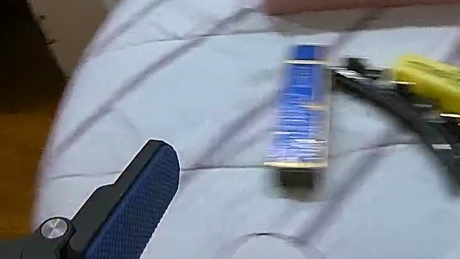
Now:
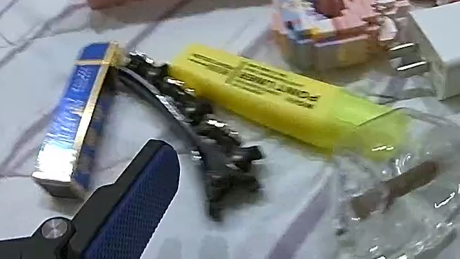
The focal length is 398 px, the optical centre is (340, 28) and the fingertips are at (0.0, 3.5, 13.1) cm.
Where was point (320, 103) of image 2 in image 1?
out of view
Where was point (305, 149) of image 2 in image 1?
out of view
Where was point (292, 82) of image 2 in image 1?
out of view
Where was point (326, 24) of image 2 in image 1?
out of view
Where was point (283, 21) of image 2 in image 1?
out of view
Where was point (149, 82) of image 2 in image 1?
[371, 82]
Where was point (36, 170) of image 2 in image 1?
[271, 159]
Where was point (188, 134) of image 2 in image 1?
[423, 126]
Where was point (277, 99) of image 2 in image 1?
out of view
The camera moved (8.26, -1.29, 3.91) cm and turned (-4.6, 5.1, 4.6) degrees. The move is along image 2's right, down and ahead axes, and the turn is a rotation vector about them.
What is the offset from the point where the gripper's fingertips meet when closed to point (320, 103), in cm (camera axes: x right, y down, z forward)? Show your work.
In image 1: out of view, so can't triangulate
Depth ≈ 14.7 cm
Right of the camera = (x - centre x) · depth / focal length = (320 - 340) · 14.7 / 398 = -0.7 cm
Down from the camera = (y - centre y) · depth / focal length = (103 - 28) · 14.7 / 398 = 2.8 cm
Offset = (right, down, depth) - fingertips = (-0.7, 2.8, 14.7) - (0.0, 3.5, 13.1) = (-0.7, -0.7, 1.6) cm
Between the fingers? no
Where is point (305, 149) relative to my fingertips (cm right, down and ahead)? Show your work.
In image 1: out of view, so can't triangulate
Depth ≈ 14.5 cm
Right of the camera ≈ -1.3 cm
Down from the camera ≈ 4.6 cm
Offset = (right, down, depth) - fingertips = (-1.3, 4.6, 14.5) - (0.0, 3.5, 13.1) = (-1.3, 1.1, 1.4) cm
Between the fingers? maybe
